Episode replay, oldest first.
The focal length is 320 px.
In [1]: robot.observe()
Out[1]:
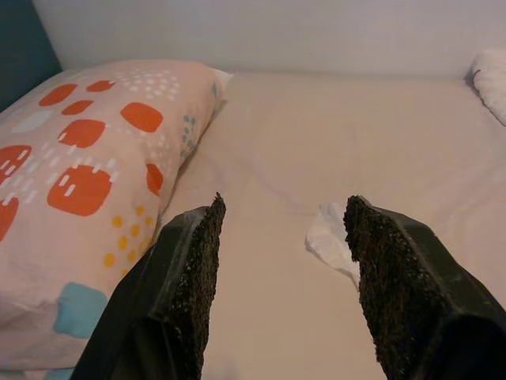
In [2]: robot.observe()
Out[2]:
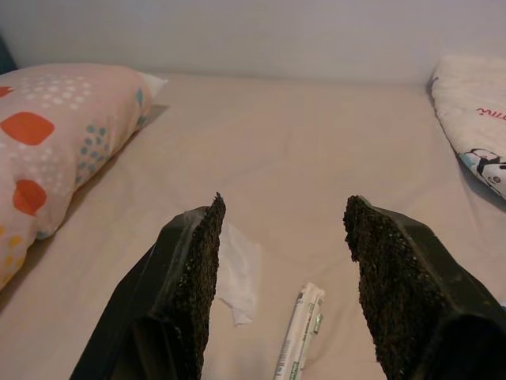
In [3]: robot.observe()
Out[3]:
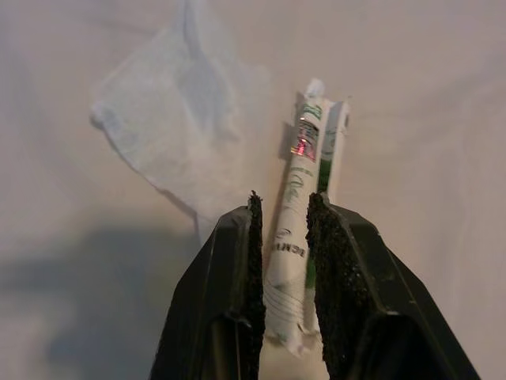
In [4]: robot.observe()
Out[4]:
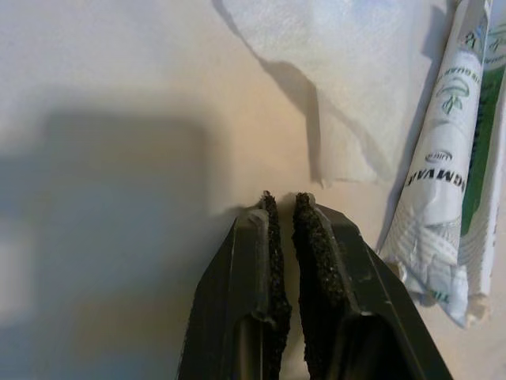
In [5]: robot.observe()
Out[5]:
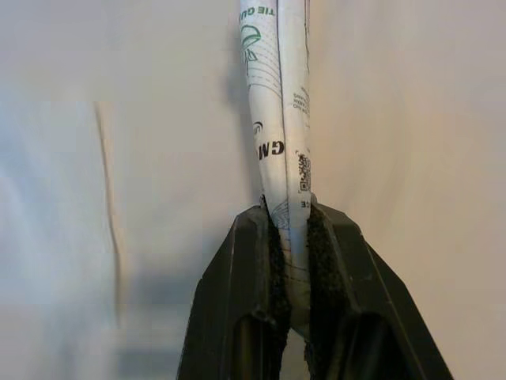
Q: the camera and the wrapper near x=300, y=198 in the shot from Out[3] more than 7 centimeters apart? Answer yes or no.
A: yes
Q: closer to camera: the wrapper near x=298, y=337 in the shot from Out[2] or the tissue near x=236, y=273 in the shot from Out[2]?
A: wrapper
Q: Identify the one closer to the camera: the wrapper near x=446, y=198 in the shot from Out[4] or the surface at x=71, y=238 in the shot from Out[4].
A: surface at x=71, y=238 in the shot from Out[4]
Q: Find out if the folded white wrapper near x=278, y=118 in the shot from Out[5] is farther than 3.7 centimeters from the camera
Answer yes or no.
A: yes
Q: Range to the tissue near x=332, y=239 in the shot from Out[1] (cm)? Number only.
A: 49.9
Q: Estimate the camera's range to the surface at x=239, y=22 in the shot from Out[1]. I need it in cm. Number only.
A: 90.9
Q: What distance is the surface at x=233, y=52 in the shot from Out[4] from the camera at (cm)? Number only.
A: 9.7
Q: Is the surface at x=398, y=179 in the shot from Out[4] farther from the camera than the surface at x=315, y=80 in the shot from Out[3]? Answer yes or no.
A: no
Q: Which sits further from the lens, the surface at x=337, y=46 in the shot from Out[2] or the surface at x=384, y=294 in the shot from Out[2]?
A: surface at x=337, y=46 in the shot from Out[2]
